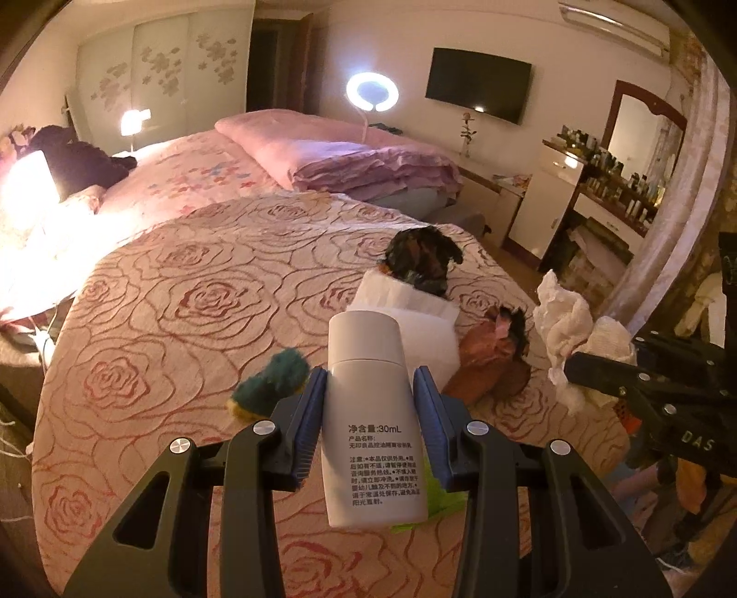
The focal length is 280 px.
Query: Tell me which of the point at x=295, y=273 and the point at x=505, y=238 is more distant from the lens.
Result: The point at x=505, y=238.
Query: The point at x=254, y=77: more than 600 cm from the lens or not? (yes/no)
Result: No.
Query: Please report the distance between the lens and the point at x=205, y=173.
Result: 92.4 cm.
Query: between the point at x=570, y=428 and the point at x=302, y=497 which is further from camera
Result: The point at x=570, y=428.
